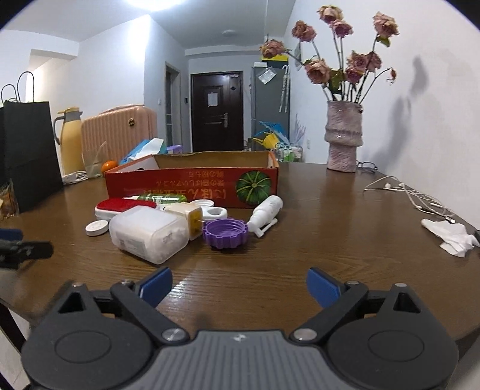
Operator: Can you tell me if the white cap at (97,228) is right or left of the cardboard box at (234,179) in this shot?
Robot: left
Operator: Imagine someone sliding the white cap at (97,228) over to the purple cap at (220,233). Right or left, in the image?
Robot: right
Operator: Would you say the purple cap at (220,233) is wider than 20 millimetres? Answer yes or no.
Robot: Yes.
